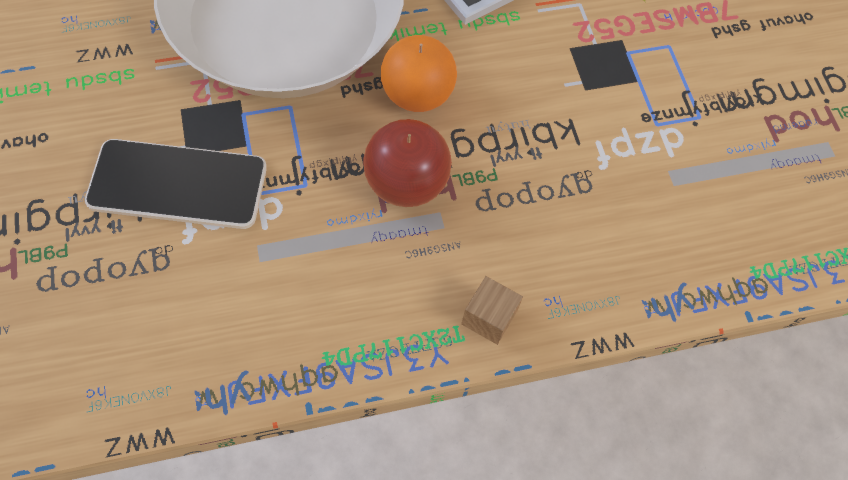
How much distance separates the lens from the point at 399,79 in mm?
795

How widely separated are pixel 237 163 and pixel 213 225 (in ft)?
0.207

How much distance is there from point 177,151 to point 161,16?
13.4 centimetres

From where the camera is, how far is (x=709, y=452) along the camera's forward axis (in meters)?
1.591

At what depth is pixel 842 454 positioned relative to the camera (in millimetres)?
1602

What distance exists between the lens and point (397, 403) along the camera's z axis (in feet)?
2.375

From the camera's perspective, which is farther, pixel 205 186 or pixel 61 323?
pixel 205 186

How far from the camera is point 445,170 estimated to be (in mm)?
759

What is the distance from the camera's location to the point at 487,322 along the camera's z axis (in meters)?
0.716

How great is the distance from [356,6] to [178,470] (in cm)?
97.4

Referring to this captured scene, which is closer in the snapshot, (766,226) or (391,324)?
(391,324)

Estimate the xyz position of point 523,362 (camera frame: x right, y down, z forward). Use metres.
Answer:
(0.084, 0.104, 0.740)

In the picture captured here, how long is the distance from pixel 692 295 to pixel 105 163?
540 mm

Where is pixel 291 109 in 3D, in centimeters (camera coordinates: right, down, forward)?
(-12.7, -12.5, 83.9)

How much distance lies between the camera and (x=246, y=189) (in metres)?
0.789

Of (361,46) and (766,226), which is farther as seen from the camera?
(361,46)

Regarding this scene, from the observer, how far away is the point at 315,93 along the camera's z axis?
0.848 m
